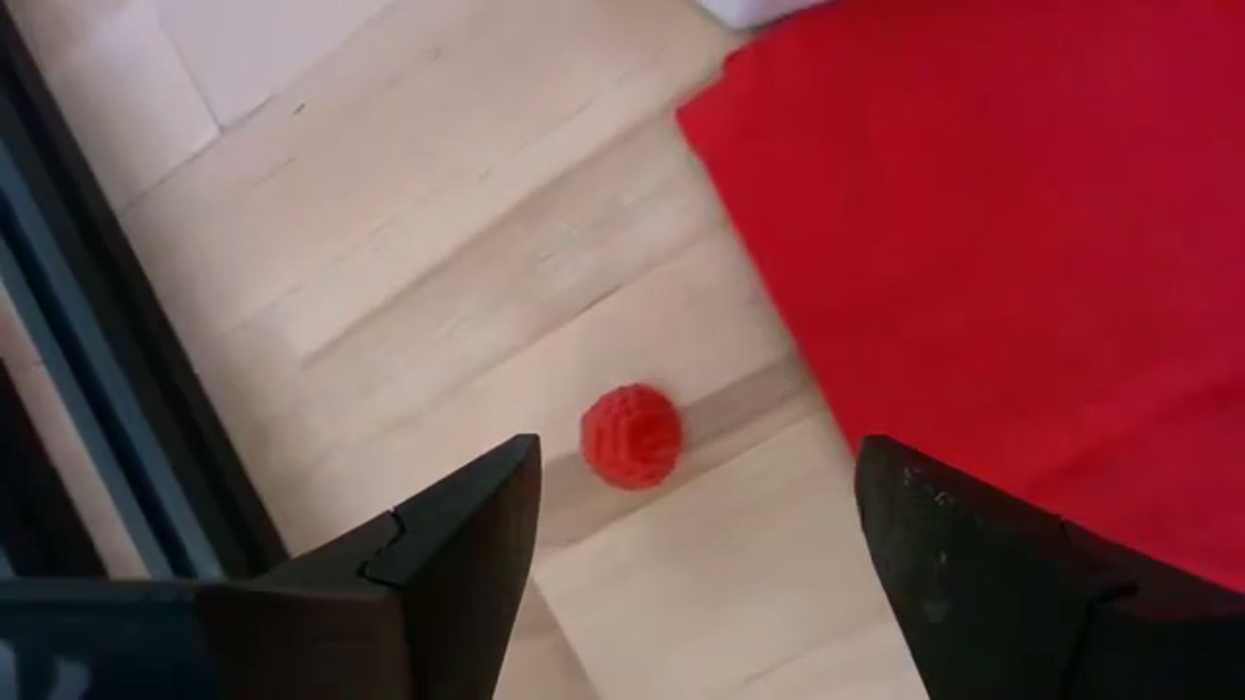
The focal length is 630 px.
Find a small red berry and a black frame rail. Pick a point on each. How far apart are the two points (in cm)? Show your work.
Small red berry: at (633, 436), depth ≈ 13.1 cm
Black frame rail: at (117, 428), depth ≈ 14.8 cm
Offset in the image plane ≈ 12.3 cm
Depth offset = 14.8 - 13.1 = 1.7 cm
Total distance = √(offset in the image plane² + depth offset²) = √(12.3² + 1.7²) = 12.4 cm
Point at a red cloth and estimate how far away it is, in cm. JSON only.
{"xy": [1012, 232], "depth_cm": 12.9}
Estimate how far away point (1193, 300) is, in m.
0.12
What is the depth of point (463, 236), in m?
0.15
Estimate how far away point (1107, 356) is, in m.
0.13
